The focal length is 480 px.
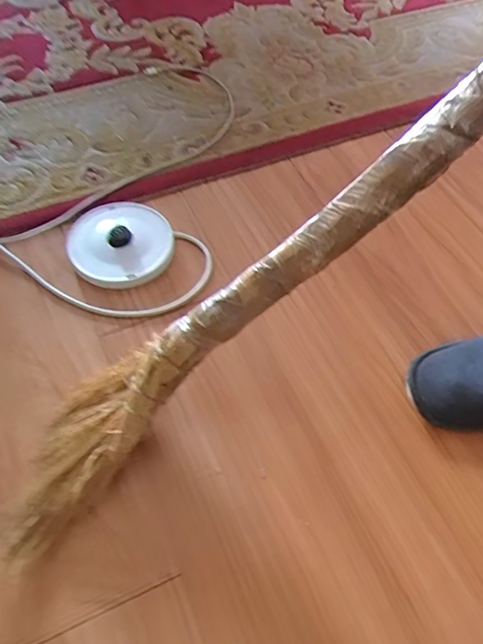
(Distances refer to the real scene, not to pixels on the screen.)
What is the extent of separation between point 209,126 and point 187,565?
2.278 ft

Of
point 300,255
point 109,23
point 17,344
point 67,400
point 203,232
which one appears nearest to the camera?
point 300,255

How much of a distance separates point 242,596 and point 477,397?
343 mm

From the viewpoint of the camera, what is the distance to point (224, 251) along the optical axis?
0.856 m

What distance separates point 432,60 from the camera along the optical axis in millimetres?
980

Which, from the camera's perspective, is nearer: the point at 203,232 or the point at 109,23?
the point at 203,232

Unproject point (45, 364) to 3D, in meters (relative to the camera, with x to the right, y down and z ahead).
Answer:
(-0.247, 0.054, 0.604)

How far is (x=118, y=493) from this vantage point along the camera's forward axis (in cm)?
51.0

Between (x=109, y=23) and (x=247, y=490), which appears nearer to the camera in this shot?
(x=247, y=490)

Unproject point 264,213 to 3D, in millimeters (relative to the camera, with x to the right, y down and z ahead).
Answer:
(40, -192, 851)

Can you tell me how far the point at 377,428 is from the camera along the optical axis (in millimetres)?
608

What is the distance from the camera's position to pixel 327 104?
0.902m

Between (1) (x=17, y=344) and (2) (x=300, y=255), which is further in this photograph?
(1) (x=17, y=344)

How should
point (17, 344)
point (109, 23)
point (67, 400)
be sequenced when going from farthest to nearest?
point (109, 23)
point (17, 344)
point (67, 400)

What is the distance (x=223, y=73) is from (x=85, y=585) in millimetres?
905

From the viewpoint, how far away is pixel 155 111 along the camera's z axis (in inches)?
34.35

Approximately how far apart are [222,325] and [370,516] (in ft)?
0.892

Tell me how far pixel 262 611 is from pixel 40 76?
973mm

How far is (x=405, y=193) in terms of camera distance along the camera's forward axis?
413 mm

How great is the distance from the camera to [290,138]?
0.861m

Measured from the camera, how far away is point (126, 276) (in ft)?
2.158

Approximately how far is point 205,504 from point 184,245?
38.3cm

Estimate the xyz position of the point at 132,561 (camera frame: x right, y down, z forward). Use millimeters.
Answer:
(-111, 243, 485)
